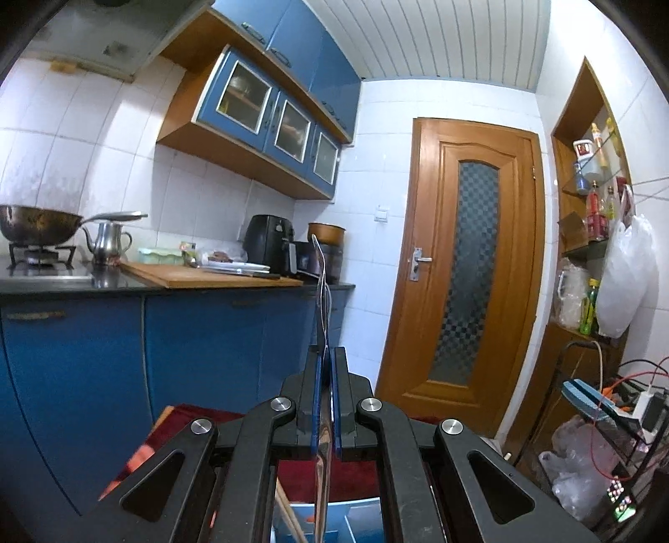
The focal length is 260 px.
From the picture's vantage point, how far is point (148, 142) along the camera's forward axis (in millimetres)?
753

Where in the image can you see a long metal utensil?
[321, 293]

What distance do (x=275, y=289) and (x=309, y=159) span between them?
2.598 ft

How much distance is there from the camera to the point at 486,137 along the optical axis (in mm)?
1166

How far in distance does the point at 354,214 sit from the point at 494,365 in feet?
4.090

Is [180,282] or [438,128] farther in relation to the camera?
[438,128]

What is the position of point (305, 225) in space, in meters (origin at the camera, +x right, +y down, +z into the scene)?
(-0.159, -0.413, 1.738)

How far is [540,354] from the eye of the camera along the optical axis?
977mm

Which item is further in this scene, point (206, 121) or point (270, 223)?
point (270, 223)

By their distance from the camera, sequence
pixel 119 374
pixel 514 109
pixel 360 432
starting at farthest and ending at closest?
pixel 514 109 → pixel 119 374 → pixel 360 432

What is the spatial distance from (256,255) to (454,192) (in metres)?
1.107

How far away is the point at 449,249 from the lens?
1.280m

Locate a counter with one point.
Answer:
[134,281]

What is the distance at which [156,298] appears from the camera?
0.515 metres

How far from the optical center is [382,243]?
4.975 feet

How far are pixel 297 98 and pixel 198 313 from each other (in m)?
1.140

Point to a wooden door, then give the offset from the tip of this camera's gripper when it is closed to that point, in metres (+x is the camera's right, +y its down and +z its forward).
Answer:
(464, 272), offset (0.736, -0.110, 1.136)

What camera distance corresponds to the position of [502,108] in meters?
1.116

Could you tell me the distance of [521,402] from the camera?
103.1 cm

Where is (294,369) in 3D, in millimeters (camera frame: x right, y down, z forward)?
(-163, 394, 1169)
